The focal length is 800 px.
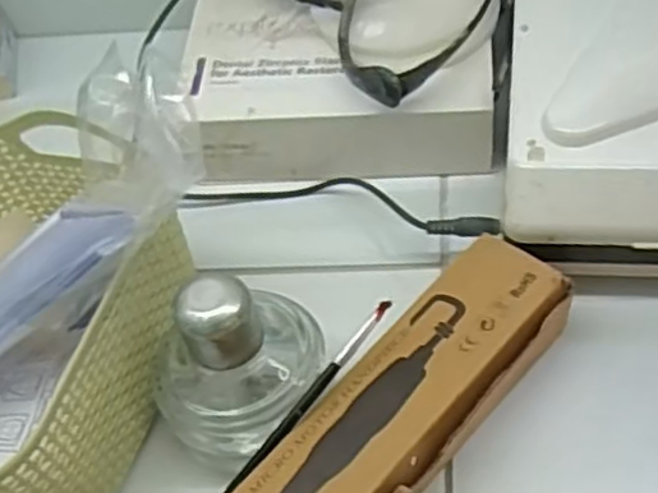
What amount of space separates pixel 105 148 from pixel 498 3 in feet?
0.71

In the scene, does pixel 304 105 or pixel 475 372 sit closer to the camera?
pixel 475 372

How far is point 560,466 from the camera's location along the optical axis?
33.0 cm

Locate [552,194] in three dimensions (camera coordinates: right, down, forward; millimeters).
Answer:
(97, -22, 346)

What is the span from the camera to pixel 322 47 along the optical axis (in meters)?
0.45

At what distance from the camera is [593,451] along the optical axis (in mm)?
330

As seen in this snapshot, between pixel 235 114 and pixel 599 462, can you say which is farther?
pixel 235 114

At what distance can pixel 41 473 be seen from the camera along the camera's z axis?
11.48 inches

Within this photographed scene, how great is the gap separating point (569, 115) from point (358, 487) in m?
0.19

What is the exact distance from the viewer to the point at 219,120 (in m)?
0.42

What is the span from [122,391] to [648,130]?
0.823ft

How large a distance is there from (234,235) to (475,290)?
0.15 m

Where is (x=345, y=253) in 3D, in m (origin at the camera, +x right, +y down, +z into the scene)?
(0.010, 0.005, 0.449)

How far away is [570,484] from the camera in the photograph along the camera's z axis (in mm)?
326

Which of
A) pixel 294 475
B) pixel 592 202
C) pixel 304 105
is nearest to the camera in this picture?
pixel 294 475

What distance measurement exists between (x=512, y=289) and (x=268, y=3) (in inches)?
9.04

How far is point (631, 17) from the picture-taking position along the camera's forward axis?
0.39m

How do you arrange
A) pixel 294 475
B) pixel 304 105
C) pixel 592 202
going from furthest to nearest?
1. pixel 304 105
2. pixel 592 202
3. pixel 294 475

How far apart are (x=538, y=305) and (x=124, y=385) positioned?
0.17 meters

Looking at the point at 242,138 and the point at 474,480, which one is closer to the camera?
the point at 474,480

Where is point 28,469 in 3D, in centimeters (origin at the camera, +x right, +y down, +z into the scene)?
(-10.5, 7.9, 28.6)

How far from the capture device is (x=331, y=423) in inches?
12.56

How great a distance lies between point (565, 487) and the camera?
32.5 centimetres
